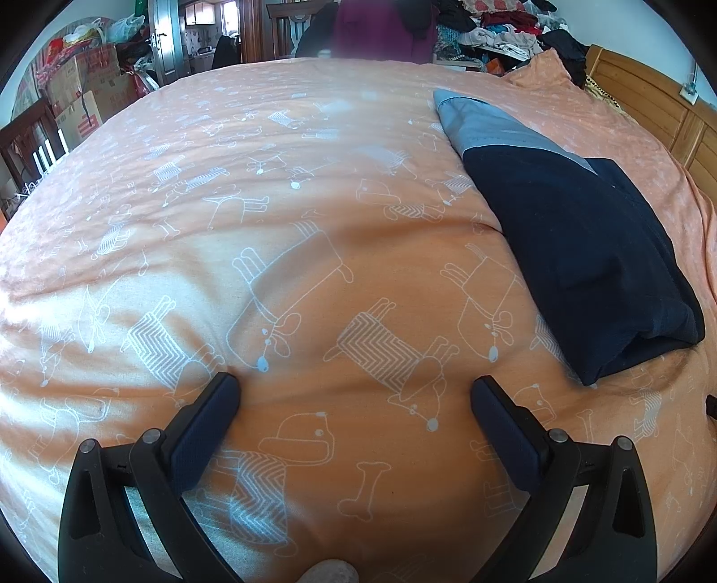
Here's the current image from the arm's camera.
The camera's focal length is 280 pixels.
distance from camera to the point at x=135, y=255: 13 cm
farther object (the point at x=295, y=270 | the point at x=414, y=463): the point at x=295, y=270
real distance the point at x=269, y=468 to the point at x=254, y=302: 7 cm
